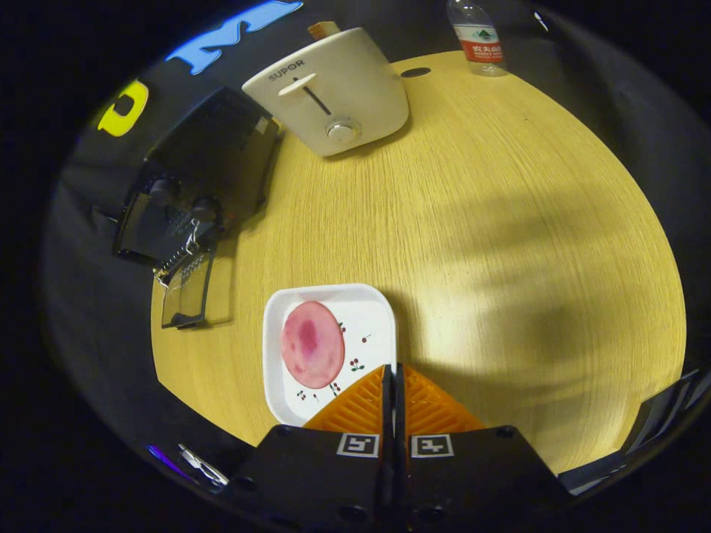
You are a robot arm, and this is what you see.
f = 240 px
Q1. Depth-wise, which is further back, the food seen at (312,345) or the round wooden desk seen at (512,244)?
(A) the food
(B) the round wooden desk
A1. (A) the food

Q2. Camera-to-white square plate seen at (372,318) range?
(A) 0.04m
(B) 0.02m
(C) 0.18m
(D) 0.09m
A2. (C) 0.18m

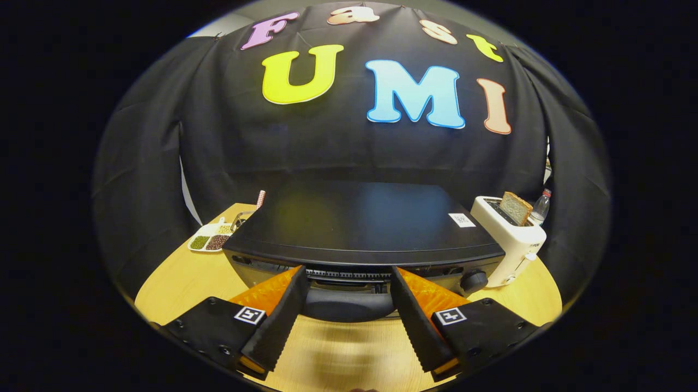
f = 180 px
Q3. Depth-wise, which is further back, the toaster oven seen at (362,229) or the point at (456,303)?
(A) the toaster oven seen at (362,229)
(B) the point at (456,303)
A3. (A) the toaster oven seen at (362,229)

Q4. Camera-to-point at (373,209) range?
(A) 0.36m
(B) 0.23m
A4. (B) 0.23m

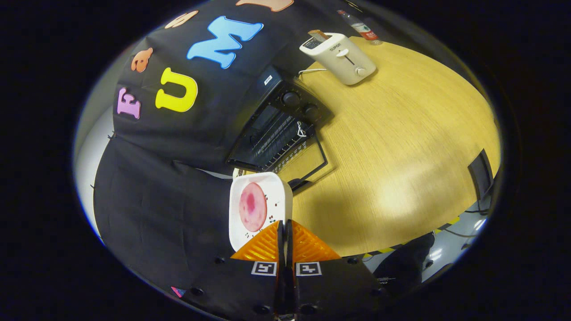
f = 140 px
Q5. Depth-wise, which is further back, the wooden counter seen at (402,147) or the point at (276,162)?
(A) the point at (276,162)
(B) the wooden counter seen at (402,147)
A5. (A) the point at (276,162)

Q6. Camera-to-point at (353,200) range?
(A) 0.47m
(B) 0.26m
(C) 0.83m
(D) 1.47m
A6. (B) 0.26m

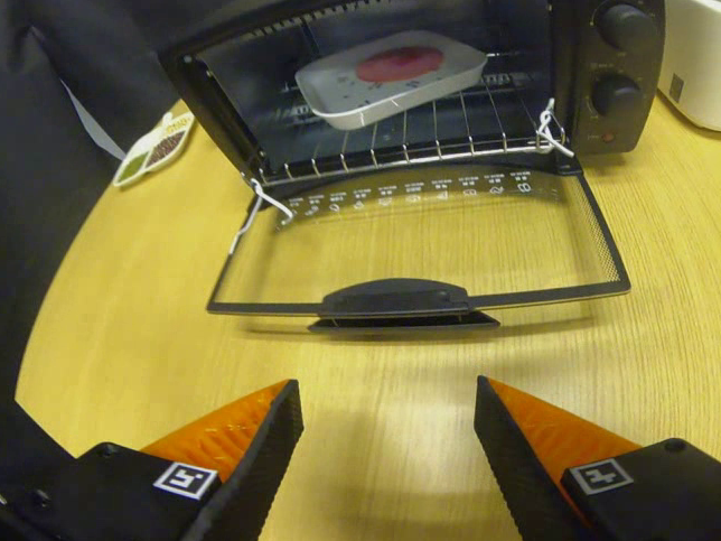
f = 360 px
Q7. Depth-wise, which is further back, the point at (473,245) or the point at (219,155)?
(A) the point at (473,245)
(B) the point at (219,155)
A7. (B) the point at (219,155)

Q8. Camera-to-toaster oven door seen at (417,250) range?
(A) 0.15m
(B) 0.24m
A8. (B) 0.24m

